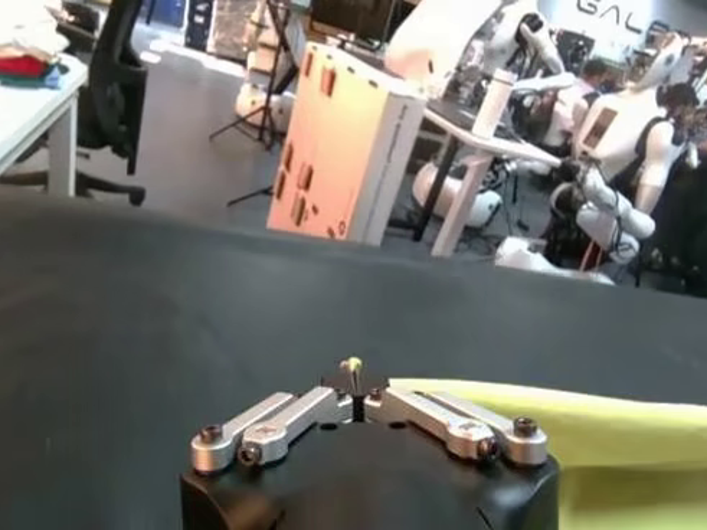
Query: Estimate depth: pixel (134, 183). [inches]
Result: 88.3 in.
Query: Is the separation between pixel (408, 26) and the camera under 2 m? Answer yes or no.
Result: No.
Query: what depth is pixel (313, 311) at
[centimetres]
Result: 42.0 cm.
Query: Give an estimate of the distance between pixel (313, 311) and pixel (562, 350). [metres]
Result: 0.272 m.
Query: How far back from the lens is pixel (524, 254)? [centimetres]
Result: 222.0 cm.
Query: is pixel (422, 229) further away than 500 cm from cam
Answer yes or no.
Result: No.
